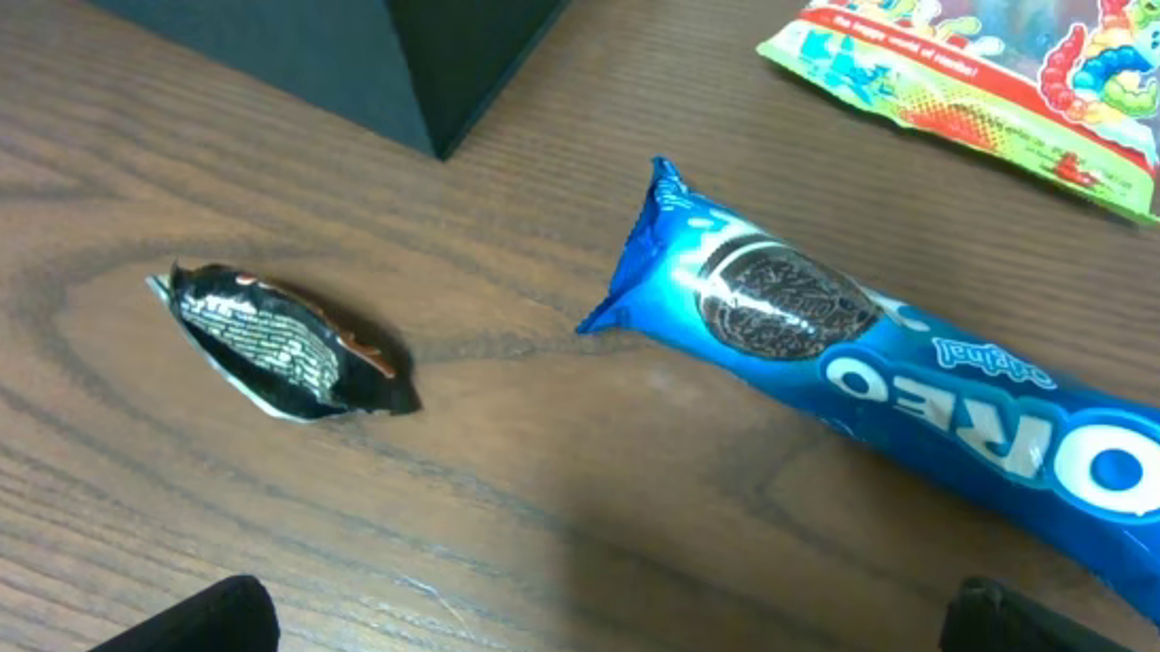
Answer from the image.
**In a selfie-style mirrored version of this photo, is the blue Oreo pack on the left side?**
yes

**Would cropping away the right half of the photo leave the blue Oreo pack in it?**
no

